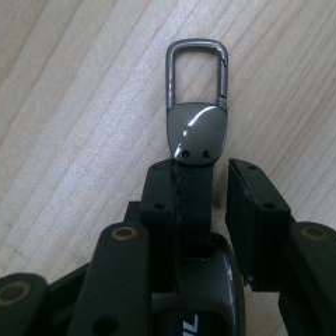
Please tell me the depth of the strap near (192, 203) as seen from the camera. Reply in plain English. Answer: The depth of the strap near (192, 203) is 9.2 cm.
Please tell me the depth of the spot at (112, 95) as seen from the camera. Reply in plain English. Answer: The depth of the spot at (112, 95) is 11.0 cm.
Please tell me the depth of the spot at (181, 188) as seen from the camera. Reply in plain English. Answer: The depth of the spot at (181, 188) is 9.2 cm.
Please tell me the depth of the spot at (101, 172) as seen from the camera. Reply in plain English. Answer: The depth of the spot at (101, 172) is 11.4 cm.
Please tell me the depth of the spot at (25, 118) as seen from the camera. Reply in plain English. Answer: The depth of the spot at (25, 118) is 11.2 cm.
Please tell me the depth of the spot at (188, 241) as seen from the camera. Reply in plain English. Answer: The depth of the spot at (188, 241) is 9.4 cm.
